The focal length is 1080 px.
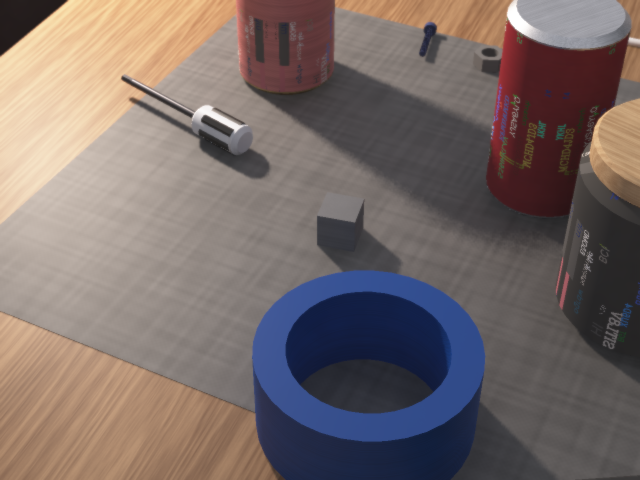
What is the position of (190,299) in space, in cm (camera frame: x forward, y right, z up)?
(58.8, -7.0, -3.2)

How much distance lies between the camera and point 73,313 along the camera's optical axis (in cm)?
58.0

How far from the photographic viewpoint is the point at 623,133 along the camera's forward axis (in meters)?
0.521

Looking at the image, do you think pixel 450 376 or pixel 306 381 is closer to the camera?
pixel 450 376

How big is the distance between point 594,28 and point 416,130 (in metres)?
0.167

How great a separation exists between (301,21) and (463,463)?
323mm

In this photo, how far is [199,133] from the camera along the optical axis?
0.689 meters

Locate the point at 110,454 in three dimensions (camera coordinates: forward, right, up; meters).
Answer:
(0.510, -0.099, -0.101)

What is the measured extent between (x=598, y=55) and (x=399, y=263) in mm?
155

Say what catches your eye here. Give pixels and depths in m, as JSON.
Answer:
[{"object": "screwdriver", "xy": [207, 122], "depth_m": 0.682}]

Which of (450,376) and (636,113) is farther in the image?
(636,113)

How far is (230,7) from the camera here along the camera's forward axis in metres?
0.831

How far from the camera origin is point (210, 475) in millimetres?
501

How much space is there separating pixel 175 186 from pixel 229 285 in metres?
0.096

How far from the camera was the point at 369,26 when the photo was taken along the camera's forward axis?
80.9cm

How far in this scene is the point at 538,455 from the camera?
510 mm

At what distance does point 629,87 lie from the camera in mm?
748

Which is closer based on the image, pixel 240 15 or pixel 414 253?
pixel 414 253
